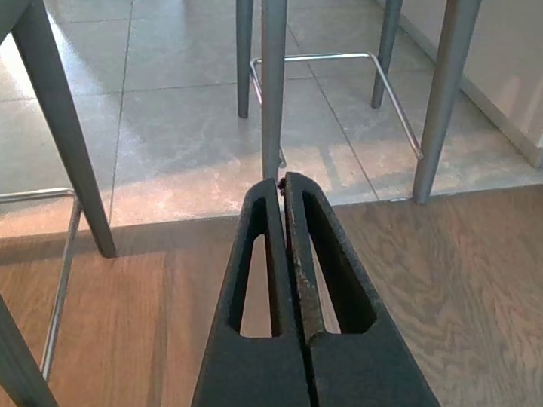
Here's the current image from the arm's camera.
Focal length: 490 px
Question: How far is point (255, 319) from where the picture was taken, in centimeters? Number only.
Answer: 86.7

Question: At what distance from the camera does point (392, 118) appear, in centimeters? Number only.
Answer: 137.1

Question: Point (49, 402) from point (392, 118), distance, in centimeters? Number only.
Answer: 111.9

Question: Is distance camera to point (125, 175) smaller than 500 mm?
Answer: no

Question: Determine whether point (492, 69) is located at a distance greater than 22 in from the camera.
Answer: yes

